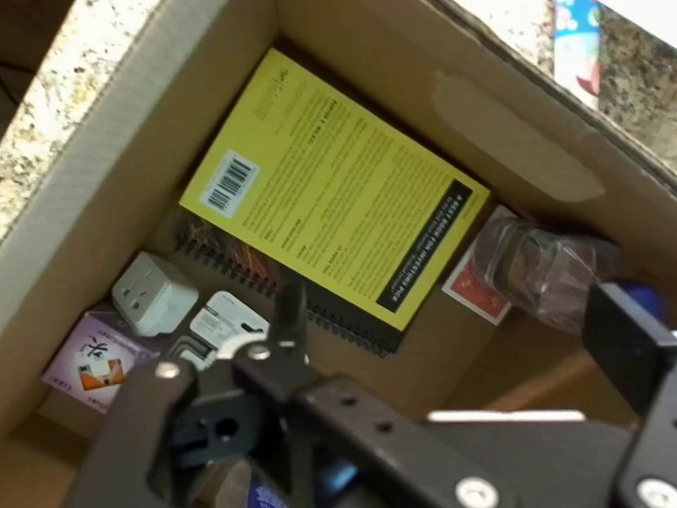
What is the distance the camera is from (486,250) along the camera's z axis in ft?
1.422

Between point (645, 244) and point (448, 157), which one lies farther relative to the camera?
point (448, 157)

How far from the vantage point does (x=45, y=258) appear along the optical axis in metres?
0.224

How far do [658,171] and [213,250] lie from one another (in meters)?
0.333

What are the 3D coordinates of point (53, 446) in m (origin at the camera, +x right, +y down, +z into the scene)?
(-0.235, 0.159, 0.433)

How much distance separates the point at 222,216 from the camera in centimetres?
40.3

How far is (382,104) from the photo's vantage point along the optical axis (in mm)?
397

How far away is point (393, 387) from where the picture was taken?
0.483m

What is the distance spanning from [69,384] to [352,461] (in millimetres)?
373

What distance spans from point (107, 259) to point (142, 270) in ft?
0.195

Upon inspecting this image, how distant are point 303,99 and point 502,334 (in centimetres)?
27.4

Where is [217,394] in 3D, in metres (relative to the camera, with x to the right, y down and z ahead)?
(-0.026, 0.030, 0.111)

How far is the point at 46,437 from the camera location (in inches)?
17.17

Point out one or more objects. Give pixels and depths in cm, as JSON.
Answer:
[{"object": "yellow book", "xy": [335, 191], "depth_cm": 40.9}]

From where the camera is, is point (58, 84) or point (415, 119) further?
point (58, 84)

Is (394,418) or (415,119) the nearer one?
(394,418)

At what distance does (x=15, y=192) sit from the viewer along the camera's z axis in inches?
16.89

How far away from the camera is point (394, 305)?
43.0cm
